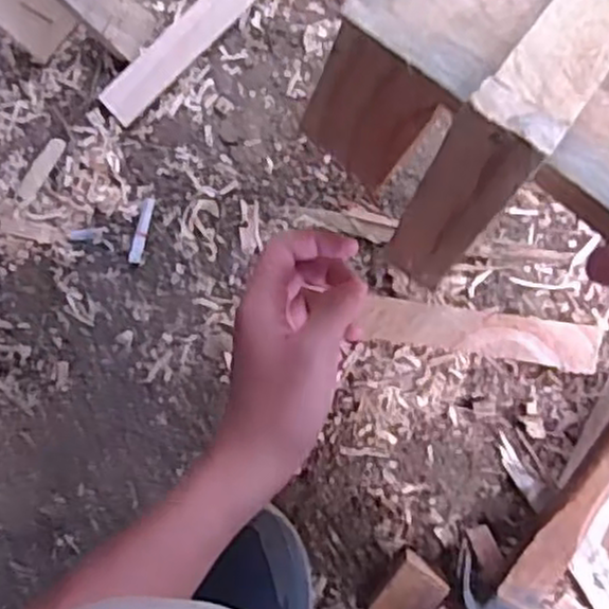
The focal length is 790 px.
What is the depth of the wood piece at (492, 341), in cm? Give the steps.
Endpoints: (358, 316), (598, 353)
Actual size ≈ 16.5 cm
Apparent size = √((598 - 358)² + (353 - 316)²) = 243 px
Depth = focal length × actual size / apparent size = 790 × 16.5 / 243 = 53.6 cm
